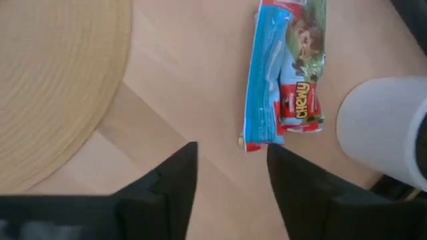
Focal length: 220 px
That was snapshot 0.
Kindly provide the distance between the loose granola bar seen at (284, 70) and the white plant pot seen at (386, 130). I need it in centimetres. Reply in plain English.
approx 9.6 centimetres
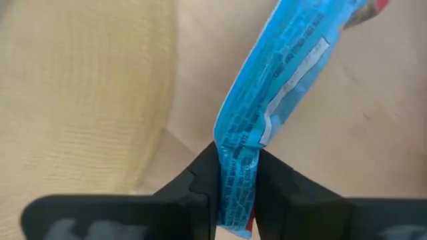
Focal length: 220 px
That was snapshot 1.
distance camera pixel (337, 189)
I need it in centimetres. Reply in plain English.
12.9 centimetres from the camera.
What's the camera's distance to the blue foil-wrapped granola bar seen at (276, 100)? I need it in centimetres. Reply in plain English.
Estimated at 7.6 centimetres.
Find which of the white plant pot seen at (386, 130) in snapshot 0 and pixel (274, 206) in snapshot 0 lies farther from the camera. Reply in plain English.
The more distant is pixel (274, 206) in snapshot 0.
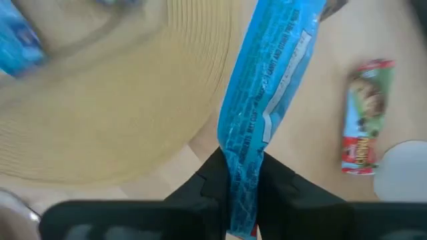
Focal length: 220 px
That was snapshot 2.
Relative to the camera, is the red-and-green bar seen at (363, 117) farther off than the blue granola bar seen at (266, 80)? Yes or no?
Yes
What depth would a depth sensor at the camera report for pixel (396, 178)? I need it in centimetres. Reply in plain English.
It's roughly 24.0 centimetres from the lens.
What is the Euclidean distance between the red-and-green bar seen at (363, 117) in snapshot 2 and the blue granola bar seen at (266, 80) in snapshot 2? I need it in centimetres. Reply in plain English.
Looks like 20.6 centimetres.
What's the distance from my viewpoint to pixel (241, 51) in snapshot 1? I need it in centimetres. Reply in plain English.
About 11.0 centimetres from the camera.
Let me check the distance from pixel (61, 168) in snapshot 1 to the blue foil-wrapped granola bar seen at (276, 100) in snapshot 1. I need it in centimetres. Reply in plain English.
Estimated: 13.5 centimetres.
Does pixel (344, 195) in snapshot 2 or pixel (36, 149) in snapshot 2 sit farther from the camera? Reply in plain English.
Pixel (344, 195) in snapshot 2 is further.
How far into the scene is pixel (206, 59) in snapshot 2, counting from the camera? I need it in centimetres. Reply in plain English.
Estimated at 22.0 centimetres.
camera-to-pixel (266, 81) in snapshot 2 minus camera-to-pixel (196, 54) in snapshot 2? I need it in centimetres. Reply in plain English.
That's about -14.3 centimetres.
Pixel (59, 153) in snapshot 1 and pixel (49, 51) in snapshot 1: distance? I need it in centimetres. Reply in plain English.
Just about 6.0 centimetres.
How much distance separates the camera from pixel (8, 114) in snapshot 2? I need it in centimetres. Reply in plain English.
21.3 centimetres, roughly.
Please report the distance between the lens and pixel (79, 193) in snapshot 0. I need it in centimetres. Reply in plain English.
The depth is 19.5 centimetres.
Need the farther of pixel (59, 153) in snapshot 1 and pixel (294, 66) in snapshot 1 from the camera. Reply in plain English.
Looks like pixel (59, 153) in snapshot 1.
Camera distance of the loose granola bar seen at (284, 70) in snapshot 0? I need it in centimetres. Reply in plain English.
Somewhere near 18.9 centimetres.
